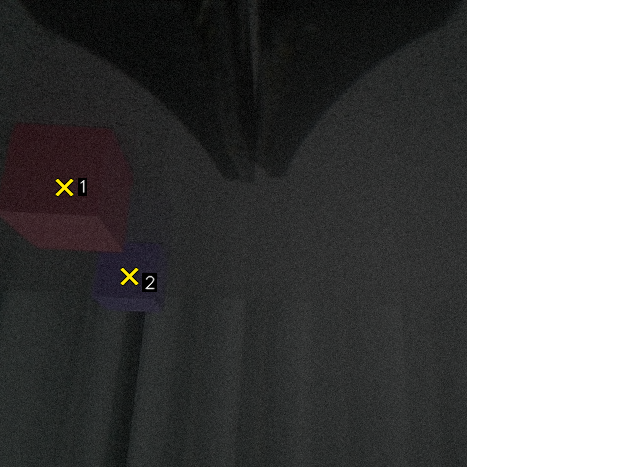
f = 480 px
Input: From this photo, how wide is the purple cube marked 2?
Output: Looks like 73 mm.
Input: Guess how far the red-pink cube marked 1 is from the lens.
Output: 283 mm, roughly.
